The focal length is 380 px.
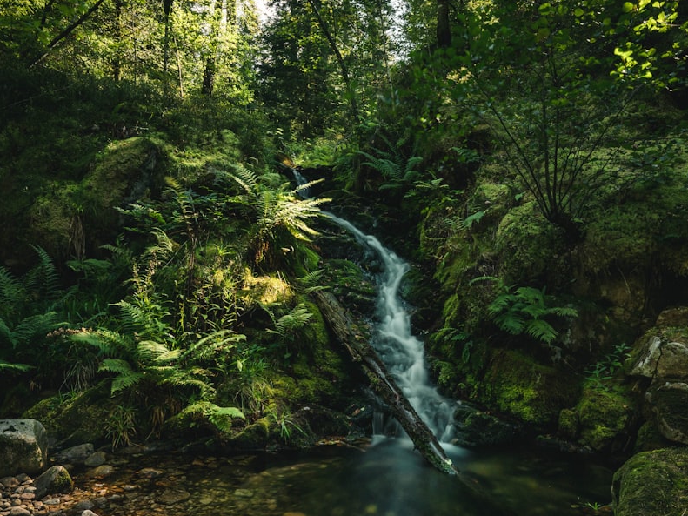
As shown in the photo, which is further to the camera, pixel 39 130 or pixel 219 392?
pixel 39 130

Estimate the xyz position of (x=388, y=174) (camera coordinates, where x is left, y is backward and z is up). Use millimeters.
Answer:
(-1174, -9677, 2131)

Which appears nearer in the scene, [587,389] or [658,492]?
[658,492]

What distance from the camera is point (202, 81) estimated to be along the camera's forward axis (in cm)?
1269

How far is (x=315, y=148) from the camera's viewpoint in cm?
1487

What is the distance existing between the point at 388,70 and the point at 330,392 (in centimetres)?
1103

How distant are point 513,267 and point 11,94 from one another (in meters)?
8.62

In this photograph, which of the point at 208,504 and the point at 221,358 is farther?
the point at 221,358

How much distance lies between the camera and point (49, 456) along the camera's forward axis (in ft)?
12.9

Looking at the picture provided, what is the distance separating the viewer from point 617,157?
194 inches

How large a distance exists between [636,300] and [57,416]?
6896 millimetres

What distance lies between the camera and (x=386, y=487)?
3.72m

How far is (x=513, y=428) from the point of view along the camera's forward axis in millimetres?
4503

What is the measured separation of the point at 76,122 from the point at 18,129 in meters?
0.80

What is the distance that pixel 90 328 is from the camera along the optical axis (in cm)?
483

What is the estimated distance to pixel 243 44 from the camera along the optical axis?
38.0ft

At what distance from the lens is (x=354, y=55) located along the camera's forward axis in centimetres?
1329

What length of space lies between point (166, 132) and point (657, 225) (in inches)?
322

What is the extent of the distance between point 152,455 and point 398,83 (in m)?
11.6

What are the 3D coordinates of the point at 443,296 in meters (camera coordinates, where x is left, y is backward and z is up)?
(-1.81, -6.69, -0.69)

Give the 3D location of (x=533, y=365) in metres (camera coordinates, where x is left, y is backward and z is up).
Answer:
(-2.52, -4.81, -1.43)

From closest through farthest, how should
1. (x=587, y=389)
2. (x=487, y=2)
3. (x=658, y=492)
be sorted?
(x=658, y=492), (x=587, y=389), (x=487, y=2)

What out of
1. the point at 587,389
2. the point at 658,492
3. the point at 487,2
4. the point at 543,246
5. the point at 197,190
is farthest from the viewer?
the point at 487,2
